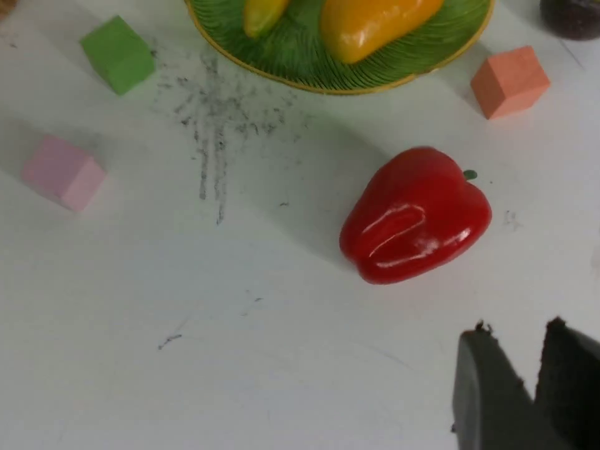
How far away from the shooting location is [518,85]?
1.327 ft

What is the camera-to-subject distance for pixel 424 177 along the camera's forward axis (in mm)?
339

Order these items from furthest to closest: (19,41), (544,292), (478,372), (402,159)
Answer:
1. (19,41)
2. (544,292)
3. (402,159)
4. (478,372)

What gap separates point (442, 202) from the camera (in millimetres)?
338

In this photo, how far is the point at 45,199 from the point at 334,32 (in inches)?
9.28

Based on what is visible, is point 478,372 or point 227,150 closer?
point 478,372

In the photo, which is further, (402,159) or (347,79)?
(347,79)

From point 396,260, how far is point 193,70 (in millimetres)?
222

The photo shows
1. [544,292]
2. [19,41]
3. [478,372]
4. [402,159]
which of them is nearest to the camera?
[478,372]

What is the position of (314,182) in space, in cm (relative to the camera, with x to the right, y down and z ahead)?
(1.0, -3.1, 41.5)

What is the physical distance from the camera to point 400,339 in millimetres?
380

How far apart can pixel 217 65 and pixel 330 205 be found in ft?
0.470

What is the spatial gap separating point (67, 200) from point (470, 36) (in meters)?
0.303

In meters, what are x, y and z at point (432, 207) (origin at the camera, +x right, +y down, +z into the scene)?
(0.079, -0.010, 0.338)

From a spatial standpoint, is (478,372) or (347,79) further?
(347,79)

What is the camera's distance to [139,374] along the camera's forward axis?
1.207 feet

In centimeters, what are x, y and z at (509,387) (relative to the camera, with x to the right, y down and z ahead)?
(3.3, 2.5, 8.9)

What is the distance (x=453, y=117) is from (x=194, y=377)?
267 mm

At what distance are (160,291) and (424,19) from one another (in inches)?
10.87

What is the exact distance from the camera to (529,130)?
432 millimetres

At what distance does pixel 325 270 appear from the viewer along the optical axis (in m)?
0.394

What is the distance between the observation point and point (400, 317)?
0.385 m

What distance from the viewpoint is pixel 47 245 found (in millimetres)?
393
